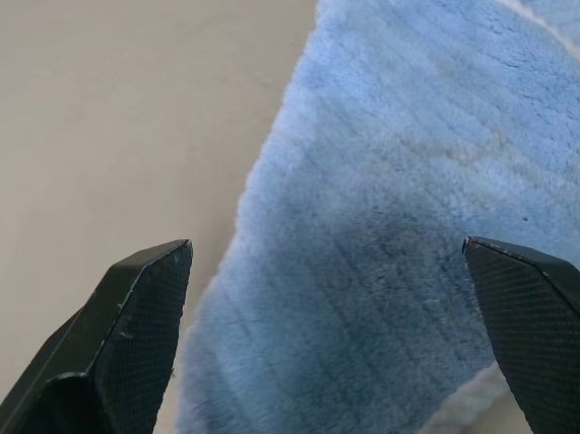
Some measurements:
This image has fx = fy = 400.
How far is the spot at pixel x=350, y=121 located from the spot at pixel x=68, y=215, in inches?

4.2 in

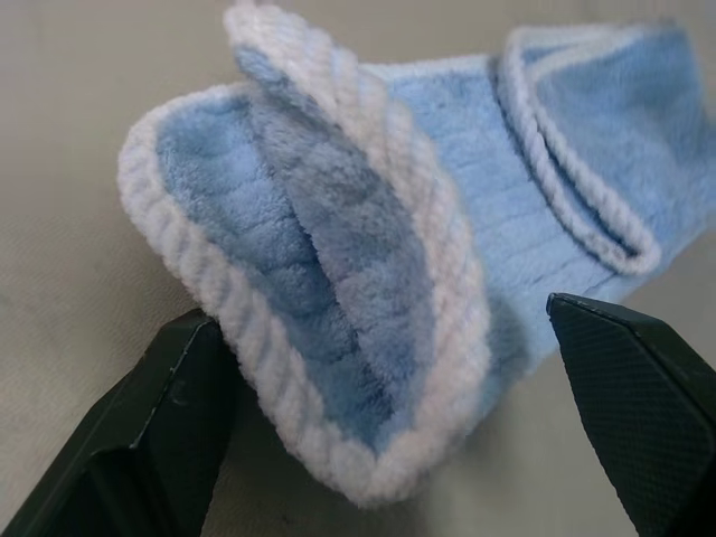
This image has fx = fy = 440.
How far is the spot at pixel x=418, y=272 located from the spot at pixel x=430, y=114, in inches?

2.9 in

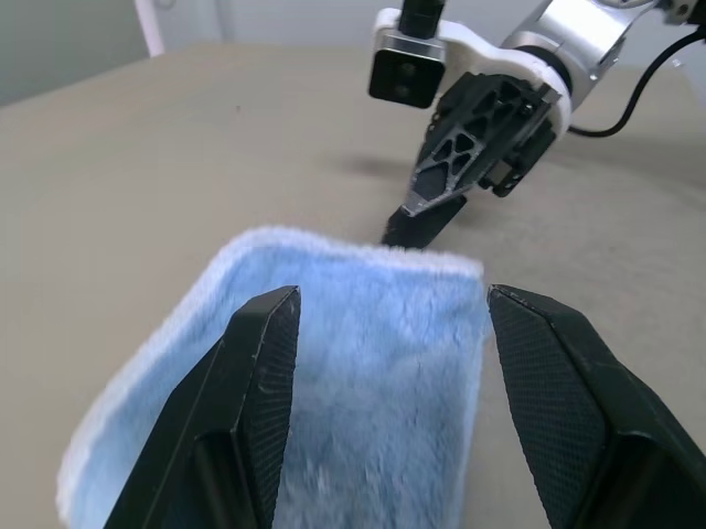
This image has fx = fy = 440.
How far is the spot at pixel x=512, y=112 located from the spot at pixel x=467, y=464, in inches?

6.0 in

